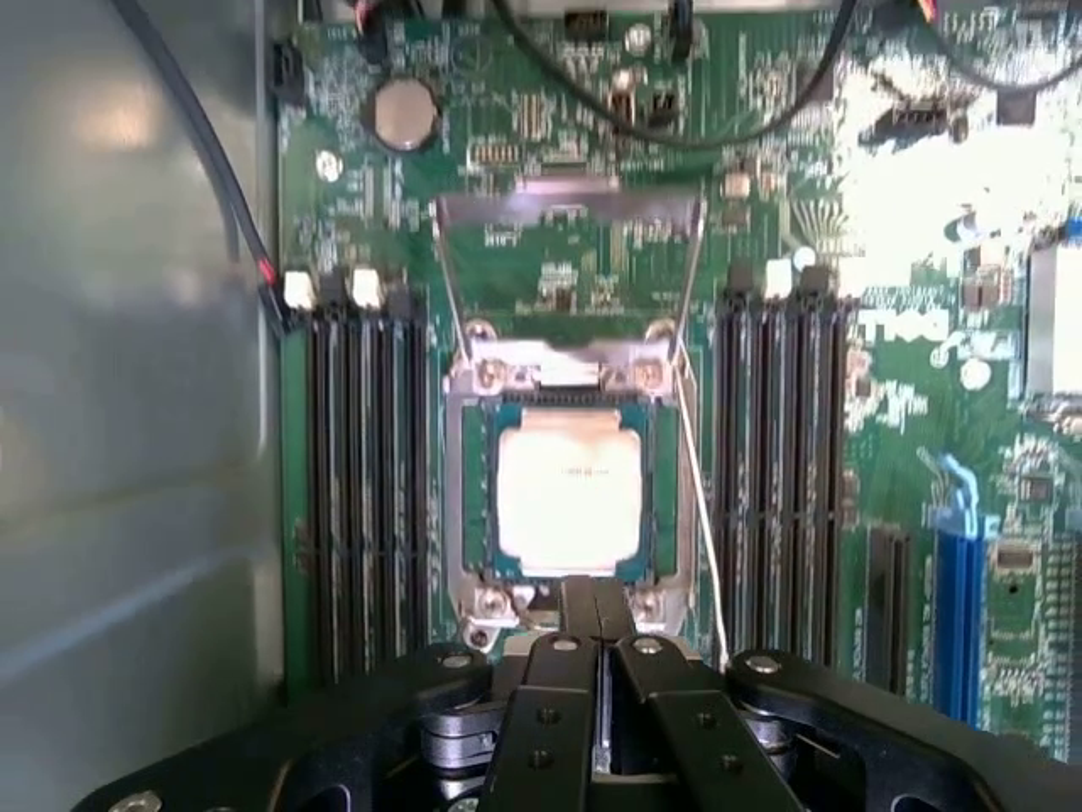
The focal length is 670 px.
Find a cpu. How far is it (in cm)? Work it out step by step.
Pixel: (570, 496)
Edges: (496, 493), (641, 493)
Size in pixels = 641 - 496 = 145 px
Real size ≈ 4.3 cm
Depth = focal length · real size / size in pixels = 670 · 4.3 / 145 = 19.9 cm
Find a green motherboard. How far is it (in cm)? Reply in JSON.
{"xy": [795, 188], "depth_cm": 19.8}
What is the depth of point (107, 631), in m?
0.14
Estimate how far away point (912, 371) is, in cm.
19.9
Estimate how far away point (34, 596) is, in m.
0.12
